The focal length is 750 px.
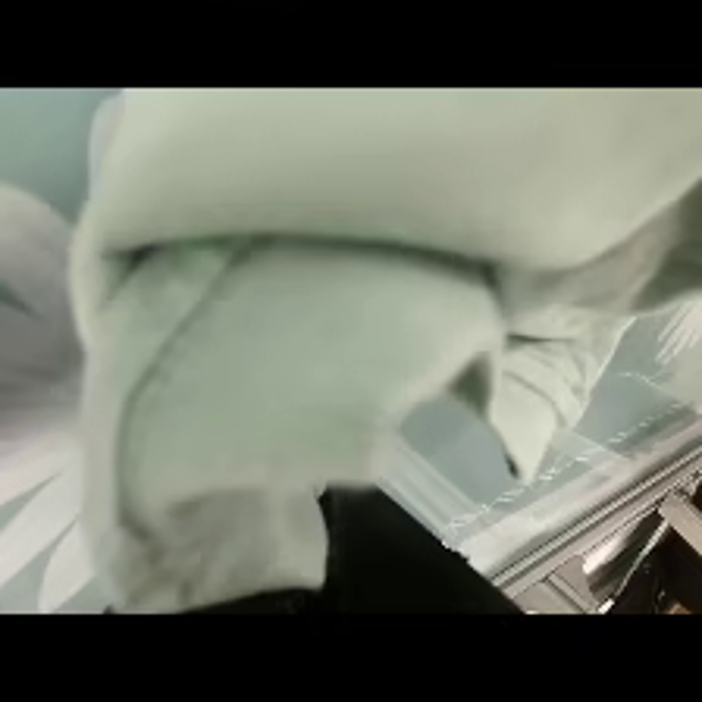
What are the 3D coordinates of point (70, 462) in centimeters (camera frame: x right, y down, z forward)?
(-5.3, 2.0, 15.4)

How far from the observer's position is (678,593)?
683mm

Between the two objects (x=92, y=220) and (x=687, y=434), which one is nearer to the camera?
(x=92, y=220)

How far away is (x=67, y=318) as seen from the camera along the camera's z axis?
0.14 metres

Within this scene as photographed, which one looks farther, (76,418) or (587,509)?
(587,509)

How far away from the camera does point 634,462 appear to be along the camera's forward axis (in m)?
0.45

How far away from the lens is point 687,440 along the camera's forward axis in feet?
1.67

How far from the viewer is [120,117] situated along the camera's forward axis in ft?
0.40

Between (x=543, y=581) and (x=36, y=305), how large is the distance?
390 millimetres

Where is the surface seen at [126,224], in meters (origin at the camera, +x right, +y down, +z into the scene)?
(-0.034, -0.024, 0.129)

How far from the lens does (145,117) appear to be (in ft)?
0.42

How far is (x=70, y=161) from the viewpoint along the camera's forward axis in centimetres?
12.0

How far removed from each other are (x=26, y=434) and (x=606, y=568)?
1.723ft

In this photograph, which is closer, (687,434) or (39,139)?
(39,139)

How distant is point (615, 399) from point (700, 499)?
0.28 metres

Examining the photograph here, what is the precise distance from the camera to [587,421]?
0.35 metres

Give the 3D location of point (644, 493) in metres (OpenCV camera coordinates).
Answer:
(0.214, 0.088, 0.509)

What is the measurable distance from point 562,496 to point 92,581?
284 millimetres

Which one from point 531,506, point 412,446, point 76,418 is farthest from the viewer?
point 531,506

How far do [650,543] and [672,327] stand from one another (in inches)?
12.93

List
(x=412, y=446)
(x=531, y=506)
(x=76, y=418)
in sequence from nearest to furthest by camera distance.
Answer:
(x=76, y=418) → (x=412, y=446) → (x=531, y=506)

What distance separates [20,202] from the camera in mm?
118

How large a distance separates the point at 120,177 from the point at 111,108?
1.2cm
